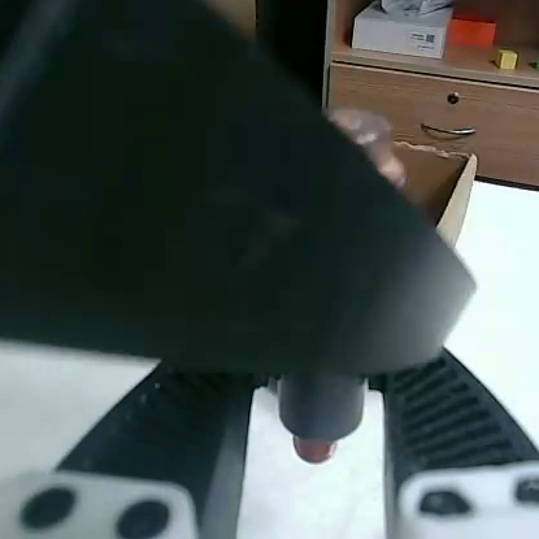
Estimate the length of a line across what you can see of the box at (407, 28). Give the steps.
Actual size ≈ 25.6 cm
Opposite edges: (355, 22), (445, 33)
Size in the image = sqrt((445 - 355)^2 + (33 - 22)^2) = 91 px
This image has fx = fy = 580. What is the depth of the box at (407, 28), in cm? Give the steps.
Distance = focal length * actual size / size in the image = 580 * 25.6 / 91 = 163.2 cm
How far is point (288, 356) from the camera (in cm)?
7.5
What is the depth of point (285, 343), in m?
0.073
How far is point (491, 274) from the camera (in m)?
0.404
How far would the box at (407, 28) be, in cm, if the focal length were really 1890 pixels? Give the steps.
Distance = focal length * actual size / size in the image = 1890 * 25.6 / 91 = 531.7 cm
